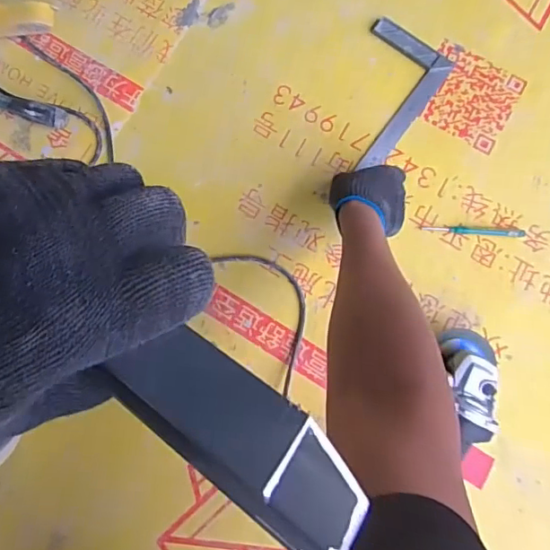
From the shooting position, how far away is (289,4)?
743 millimetres

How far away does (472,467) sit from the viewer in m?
0.773

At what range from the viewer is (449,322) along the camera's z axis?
76.6 cm

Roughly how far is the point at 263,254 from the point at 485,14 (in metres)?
0.518

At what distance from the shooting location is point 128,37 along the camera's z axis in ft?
2.347

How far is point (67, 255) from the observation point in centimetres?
16.0

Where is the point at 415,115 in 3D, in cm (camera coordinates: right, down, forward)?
(21.2, -24.8, 76.5)

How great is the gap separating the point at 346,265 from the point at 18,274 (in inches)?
17.70

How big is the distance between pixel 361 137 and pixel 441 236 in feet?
0.606

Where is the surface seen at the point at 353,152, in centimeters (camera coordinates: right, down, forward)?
(11.6, -19.0, 75.5)

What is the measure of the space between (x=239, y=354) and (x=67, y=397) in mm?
534

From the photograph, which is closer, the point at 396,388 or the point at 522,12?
the point at 396,388

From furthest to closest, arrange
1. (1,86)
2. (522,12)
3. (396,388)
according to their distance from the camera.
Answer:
1. (522,12)
2. (1,86)
3. (396,388)

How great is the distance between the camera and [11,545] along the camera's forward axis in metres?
0.694

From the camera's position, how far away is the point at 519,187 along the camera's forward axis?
778 millimetres

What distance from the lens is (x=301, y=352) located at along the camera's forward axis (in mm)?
736

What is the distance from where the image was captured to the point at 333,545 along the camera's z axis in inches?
7.49

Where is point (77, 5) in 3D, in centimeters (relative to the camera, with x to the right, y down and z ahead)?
(-31.6, -43.1, 70.4)

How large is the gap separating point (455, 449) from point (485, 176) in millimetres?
493

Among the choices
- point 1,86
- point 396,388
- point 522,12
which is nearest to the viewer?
point 396,388

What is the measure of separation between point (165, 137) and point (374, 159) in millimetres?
316

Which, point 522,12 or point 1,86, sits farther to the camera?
point 522,12
